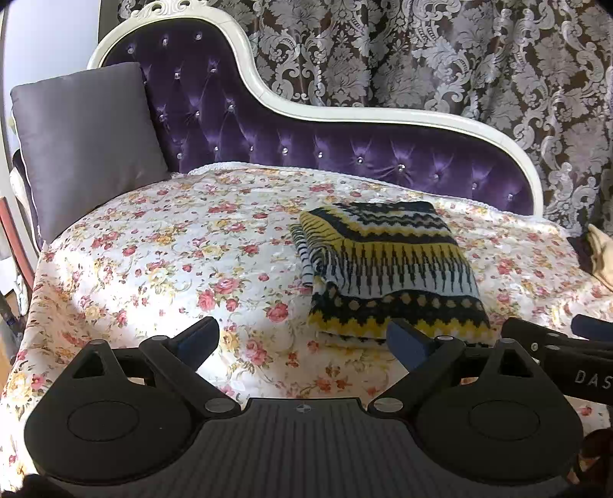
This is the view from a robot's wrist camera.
pixel column 400, row 91 observed depth - 565 mm
estimated depth of pixel column 76, row 184 - 419 mm
pixel column 225, row 62 depth (from camera) - 613 mm
pixel column 433, row 90 depth - 527 mm
pixel column 122, row 104 distance to camera - 484 mm
